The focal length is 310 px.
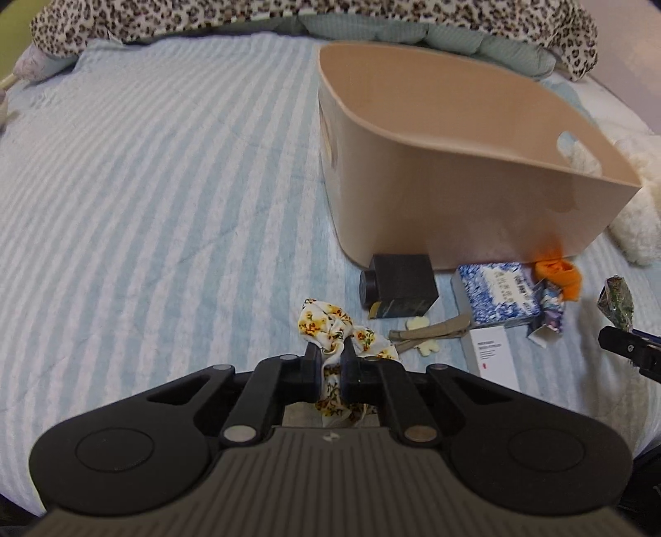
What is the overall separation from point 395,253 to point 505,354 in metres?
0.12

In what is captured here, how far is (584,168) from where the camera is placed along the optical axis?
271 mm

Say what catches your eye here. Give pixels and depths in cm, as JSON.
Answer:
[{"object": "beige bin", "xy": [455, 198], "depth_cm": 17.3}, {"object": "floral scrunchie", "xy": [331, 326], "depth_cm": 14.5}]

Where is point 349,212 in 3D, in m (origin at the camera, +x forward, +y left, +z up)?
(0.203, -0.012, 0.038)

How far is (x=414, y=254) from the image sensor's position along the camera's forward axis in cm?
21.9

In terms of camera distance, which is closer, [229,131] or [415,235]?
[415,235]

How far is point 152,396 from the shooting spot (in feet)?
0.23

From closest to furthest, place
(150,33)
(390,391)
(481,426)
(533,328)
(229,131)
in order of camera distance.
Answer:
(481,426)
(390,391)
(533,328)
(229,131)
(150,33)

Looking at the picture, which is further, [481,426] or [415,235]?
[415,235]

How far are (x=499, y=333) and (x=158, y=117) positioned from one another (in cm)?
44.8

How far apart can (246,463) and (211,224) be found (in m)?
0.23

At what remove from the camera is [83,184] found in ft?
0.83

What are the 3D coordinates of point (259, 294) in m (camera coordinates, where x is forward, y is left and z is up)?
(0.222, 0.053, -0.018)

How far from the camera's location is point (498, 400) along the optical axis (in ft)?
0.24

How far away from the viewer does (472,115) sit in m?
0.34

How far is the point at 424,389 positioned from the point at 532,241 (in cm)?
20.8

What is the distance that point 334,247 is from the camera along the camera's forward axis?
0.829ft

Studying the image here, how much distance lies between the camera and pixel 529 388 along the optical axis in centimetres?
20.6
